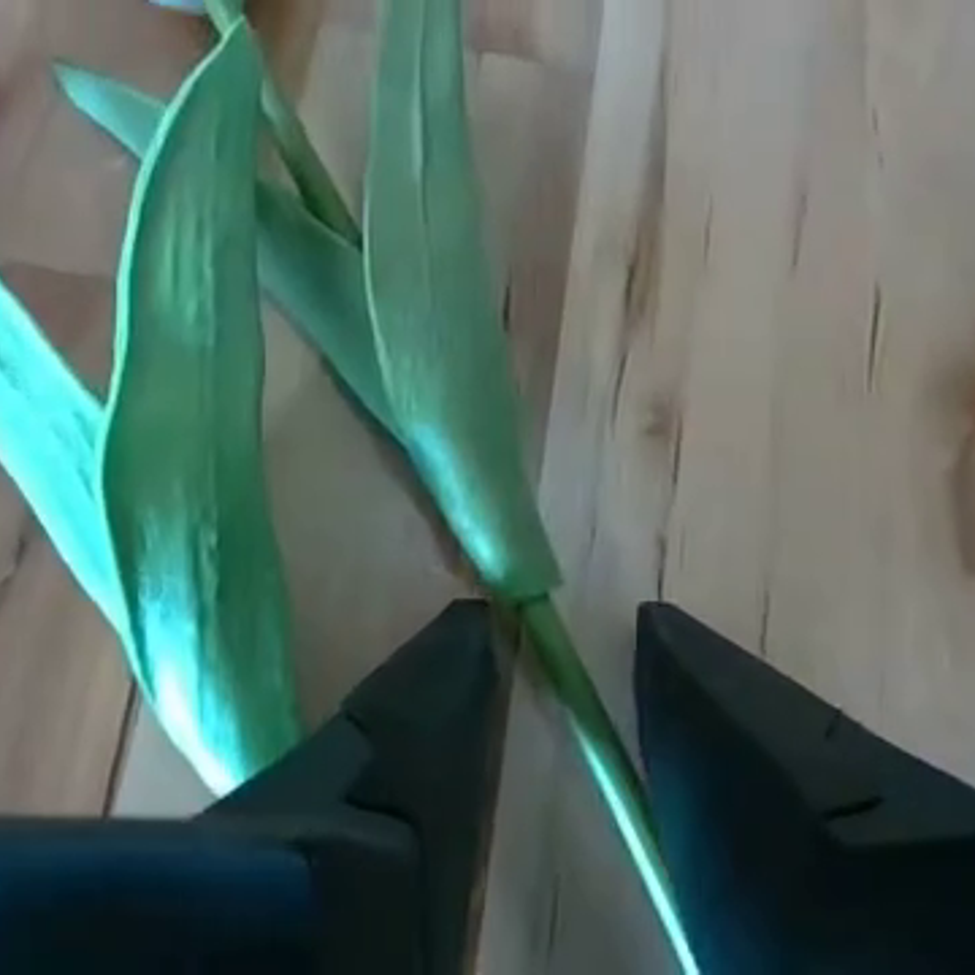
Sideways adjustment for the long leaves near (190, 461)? Left by 1.6 inches
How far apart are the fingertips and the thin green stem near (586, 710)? 0.7 inches
